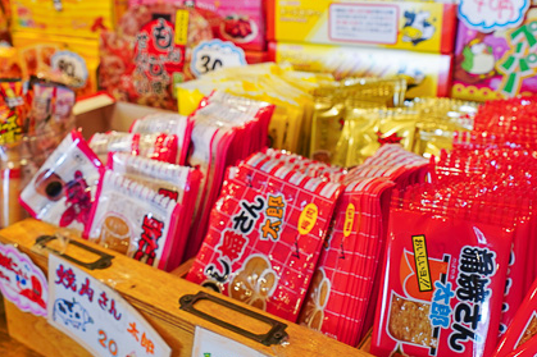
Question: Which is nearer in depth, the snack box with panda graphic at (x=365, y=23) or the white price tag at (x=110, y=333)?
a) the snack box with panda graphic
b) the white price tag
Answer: b

